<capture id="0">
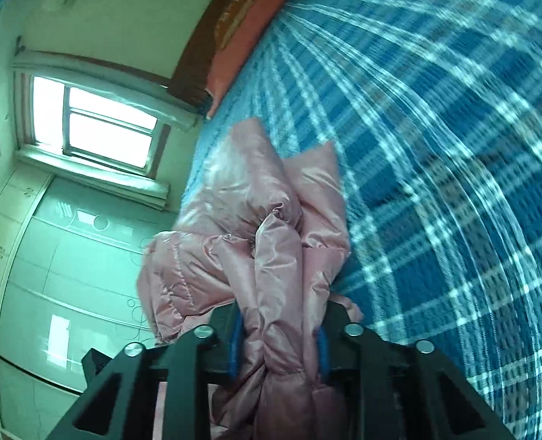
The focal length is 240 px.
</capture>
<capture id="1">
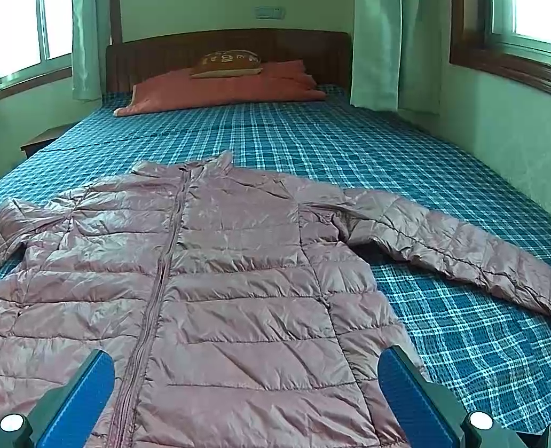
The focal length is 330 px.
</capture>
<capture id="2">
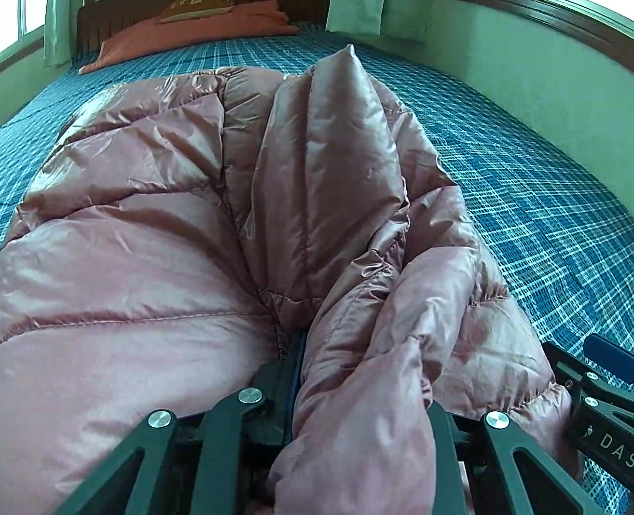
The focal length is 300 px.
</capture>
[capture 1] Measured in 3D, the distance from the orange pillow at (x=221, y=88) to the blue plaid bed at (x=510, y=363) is 146.7 cm.
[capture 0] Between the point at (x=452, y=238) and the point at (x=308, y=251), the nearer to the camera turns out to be the point at (x=452, y=238).
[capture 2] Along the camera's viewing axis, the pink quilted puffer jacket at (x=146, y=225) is 14.8 cm out.
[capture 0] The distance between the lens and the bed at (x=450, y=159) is 8.1 cm.
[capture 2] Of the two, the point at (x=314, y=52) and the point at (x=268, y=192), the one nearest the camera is the point at (x=268, y=192).
